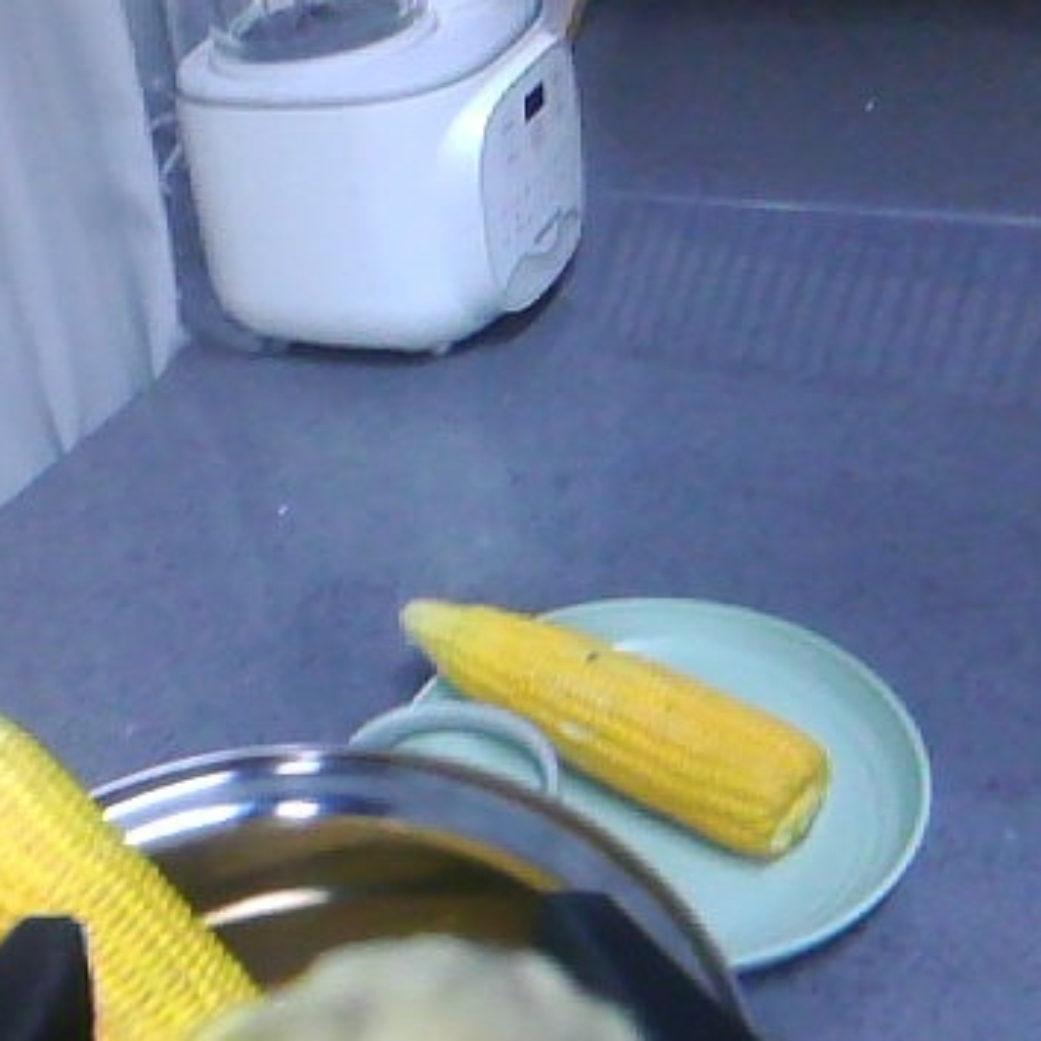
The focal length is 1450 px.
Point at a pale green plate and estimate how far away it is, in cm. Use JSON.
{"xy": [790, 904], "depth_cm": 52.7}
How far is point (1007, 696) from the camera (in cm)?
60.6
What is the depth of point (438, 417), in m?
0.858
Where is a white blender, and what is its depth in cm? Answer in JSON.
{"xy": [385, 162], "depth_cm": 77.4}
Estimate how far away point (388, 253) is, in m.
0.801
